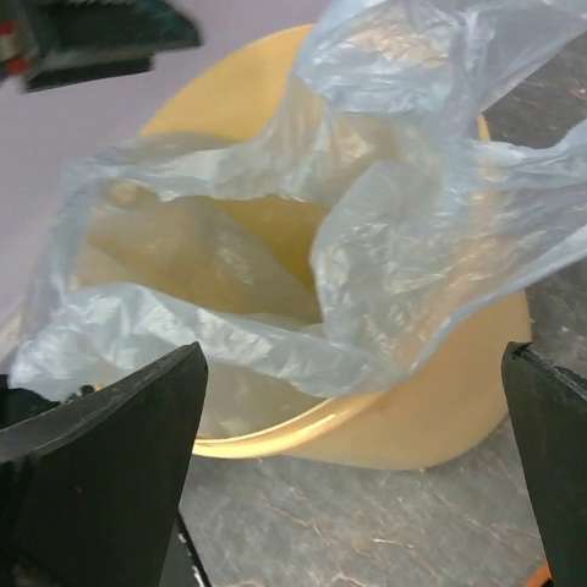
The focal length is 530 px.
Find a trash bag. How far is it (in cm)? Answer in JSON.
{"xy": [420, 262], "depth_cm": 18.7}
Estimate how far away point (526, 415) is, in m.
0.13
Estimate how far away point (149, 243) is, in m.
0.31
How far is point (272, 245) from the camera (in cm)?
38.4
